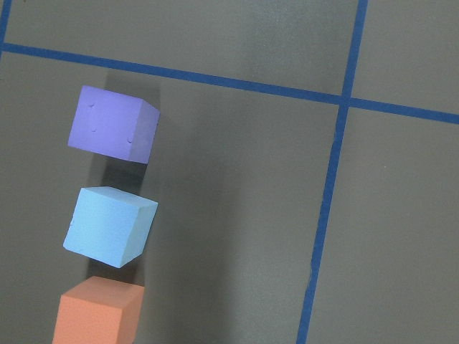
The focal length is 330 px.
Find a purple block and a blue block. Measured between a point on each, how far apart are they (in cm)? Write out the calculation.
Purple block: at (115, 125), depth ≈ 31.3 cm
Blue block: at (112, 220), depth ≈ 30.7 cm
Gap in the image plane ≈ 9.0 cm
Depth gap = 31.3 - 30.7 = 0.6 cm
Straight-line distance = sqrt(gap in the image plane^2 + depth gap^2) = sqrt(9.0^2 + 0.6^2) = 9.0 cm
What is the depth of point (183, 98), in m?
0.372
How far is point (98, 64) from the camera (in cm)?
38.0
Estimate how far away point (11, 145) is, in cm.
38.4
